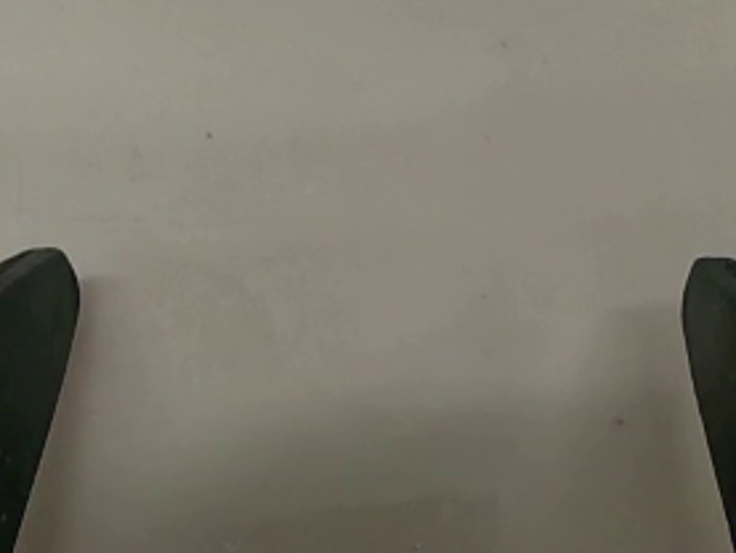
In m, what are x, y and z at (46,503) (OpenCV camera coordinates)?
(-0.047, 0.033, 0.160)

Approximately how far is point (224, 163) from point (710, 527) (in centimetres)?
9.6

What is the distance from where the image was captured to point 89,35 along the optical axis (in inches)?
6.69

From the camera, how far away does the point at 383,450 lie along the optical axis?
16.4 cm

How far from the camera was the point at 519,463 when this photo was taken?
0.541 feet

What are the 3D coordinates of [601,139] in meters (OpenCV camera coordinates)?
(0.040, -0.023, 0.173)

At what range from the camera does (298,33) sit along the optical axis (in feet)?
0.566

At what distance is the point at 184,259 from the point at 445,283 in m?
0.042

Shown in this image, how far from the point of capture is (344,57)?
0.173 m

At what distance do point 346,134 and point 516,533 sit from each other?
68 mm

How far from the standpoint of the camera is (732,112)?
174mm

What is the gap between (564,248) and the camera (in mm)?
170

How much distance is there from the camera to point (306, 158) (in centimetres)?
17.0

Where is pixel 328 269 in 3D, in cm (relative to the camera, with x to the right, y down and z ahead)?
(-0.6, -0.1, 16.8)

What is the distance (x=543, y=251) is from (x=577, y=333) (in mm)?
14

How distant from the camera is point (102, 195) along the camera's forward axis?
6.56 inches

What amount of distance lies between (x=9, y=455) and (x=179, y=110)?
0.207ft

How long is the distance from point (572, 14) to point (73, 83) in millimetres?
85
